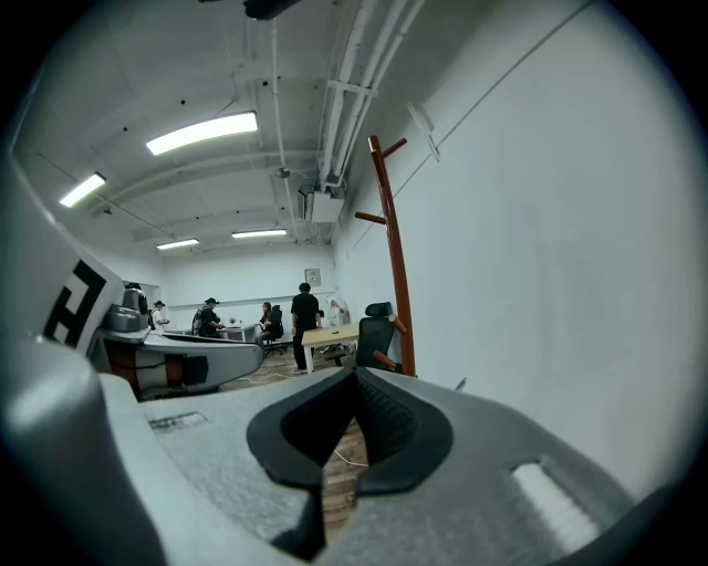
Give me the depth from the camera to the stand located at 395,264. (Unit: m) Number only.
0.4
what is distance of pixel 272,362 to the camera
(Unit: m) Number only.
3.3
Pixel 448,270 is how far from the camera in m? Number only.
1.0
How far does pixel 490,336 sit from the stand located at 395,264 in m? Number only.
0.8
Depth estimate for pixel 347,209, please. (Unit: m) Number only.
3.2
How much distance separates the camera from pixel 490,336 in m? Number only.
0.7
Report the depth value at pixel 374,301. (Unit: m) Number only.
2.3
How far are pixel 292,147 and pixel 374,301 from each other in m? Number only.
2.7
